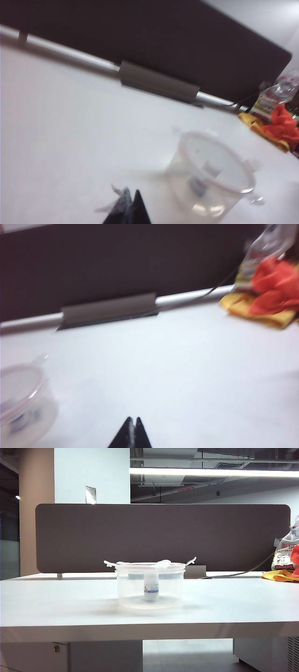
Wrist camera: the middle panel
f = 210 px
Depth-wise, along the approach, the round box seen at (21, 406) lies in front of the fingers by 14.7 cm.
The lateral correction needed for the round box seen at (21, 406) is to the left.
